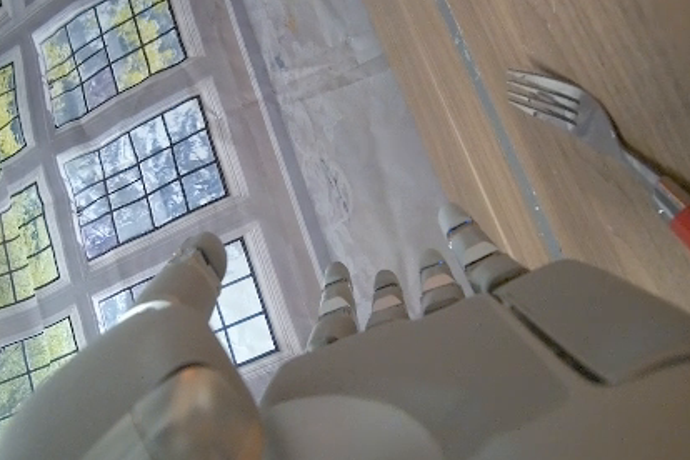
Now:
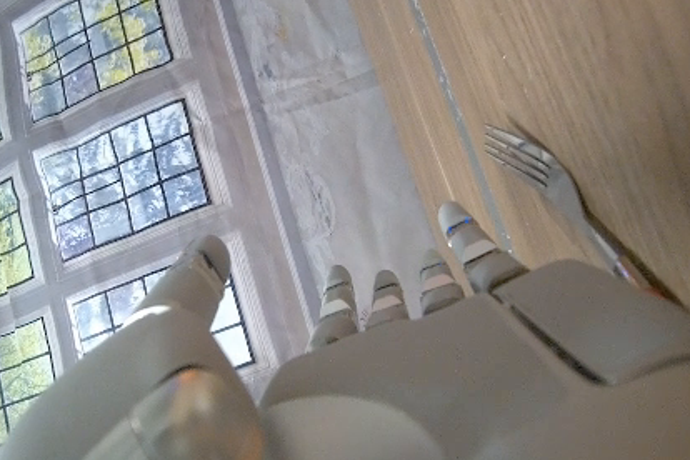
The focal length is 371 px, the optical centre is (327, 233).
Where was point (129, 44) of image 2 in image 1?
[144, 46]
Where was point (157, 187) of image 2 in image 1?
[176, 183]
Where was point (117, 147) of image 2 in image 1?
[137, 147]
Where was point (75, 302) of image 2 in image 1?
[101, 300]
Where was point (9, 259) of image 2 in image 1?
[35, 261]
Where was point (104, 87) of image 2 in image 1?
[122, 89]
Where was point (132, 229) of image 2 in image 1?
[154, 225]
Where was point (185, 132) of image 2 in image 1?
[201, 127]
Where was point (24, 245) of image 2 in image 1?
[49, 247]
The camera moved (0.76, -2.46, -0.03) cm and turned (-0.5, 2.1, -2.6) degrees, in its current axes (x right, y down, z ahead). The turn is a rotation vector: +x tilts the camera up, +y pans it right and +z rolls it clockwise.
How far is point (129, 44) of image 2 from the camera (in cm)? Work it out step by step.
Same point in image 1: (144, 46)
Lens distortion: small, but non-square pixels can throw off triangulation
Depth by eye ≈ 61.0 cm
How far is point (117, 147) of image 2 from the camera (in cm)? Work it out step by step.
Same point in image 1: (137, 147)
Lens distortion: small, but non-square pixels can throw off triangulation
Depth by eye ≈ 59.7 cm
